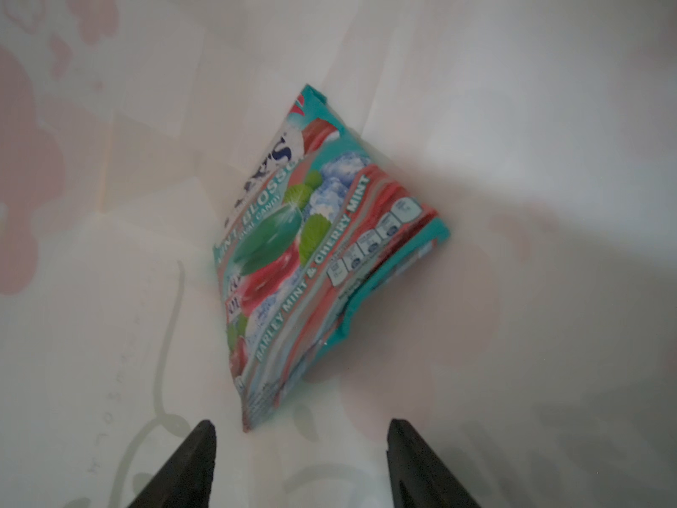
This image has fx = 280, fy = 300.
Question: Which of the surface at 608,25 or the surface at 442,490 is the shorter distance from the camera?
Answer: the surface at 442,490

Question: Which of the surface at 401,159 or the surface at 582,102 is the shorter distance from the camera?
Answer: the surface at 582,102

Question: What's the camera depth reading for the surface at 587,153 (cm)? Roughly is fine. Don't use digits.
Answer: ten centimetres

